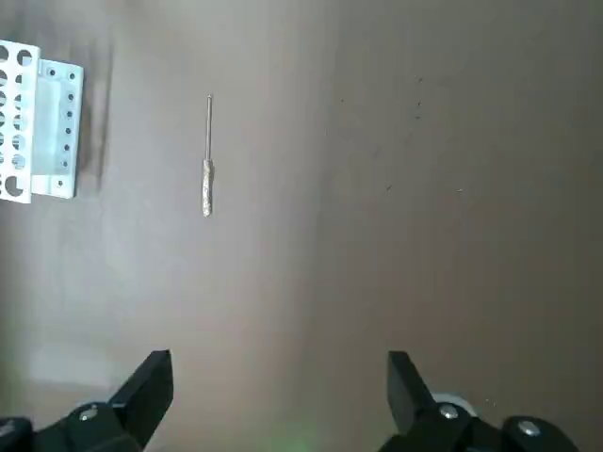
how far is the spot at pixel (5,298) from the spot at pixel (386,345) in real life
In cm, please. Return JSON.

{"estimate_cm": 68.8}

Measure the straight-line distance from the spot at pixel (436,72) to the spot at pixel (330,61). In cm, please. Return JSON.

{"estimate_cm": 16.3}

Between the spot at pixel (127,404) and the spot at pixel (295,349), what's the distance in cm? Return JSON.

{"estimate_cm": 55.1}

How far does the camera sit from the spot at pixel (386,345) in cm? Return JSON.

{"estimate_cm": 61.9}

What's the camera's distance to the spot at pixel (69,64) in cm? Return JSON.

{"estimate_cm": 55.4}

